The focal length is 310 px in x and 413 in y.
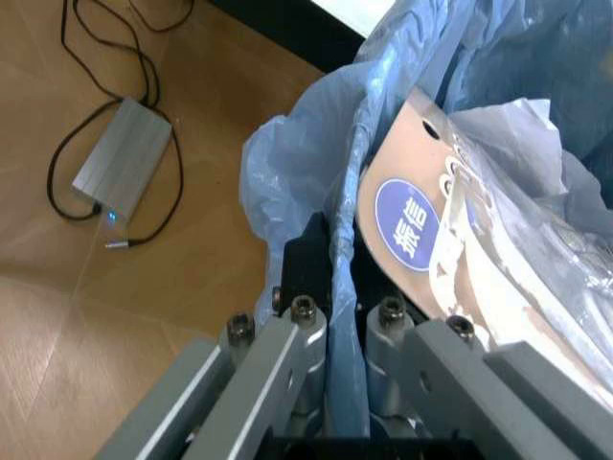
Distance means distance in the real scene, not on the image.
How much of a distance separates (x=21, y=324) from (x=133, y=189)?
12.65 inches

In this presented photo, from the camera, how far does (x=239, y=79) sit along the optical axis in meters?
1.12

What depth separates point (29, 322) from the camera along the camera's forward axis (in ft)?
2.21

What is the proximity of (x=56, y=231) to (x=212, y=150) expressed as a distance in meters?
0.43

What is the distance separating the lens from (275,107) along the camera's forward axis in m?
1.15

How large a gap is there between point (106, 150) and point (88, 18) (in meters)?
0.38

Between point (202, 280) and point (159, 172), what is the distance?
0.877ft

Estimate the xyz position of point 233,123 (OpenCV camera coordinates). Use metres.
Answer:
(-0.240, -0.281, 1.052)

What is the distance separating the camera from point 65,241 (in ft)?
2.45

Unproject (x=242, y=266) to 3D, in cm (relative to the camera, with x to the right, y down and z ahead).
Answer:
(-18.1, 7.2, 91.7)

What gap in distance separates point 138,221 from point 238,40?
652 mm

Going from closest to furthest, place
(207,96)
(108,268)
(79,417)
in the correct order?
(79,417) < (108,268) < (207,96)

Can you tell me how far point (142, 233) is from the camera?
827mm

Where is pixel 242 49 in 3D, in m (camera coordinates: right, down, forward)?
(-0.231, -0.519, 1.164)

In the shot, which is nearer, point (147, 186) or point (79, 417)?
point (79, 417)

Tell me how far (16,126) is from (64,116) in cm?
9.9

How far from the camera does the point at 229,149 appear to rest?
3.321ft

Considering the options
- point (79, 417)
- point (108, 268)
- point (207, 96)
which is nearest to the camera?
point (79, 417)

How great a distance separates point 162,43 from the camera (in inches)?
40.26

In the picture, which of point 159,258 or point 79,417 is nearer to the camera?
point 79,417

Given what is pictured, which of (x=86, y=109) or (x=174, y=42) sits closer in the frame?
(x=86, y=109)

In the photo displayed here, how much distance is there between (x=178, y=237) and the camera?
2.838 ft

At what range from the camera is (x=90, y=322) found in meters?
0.72
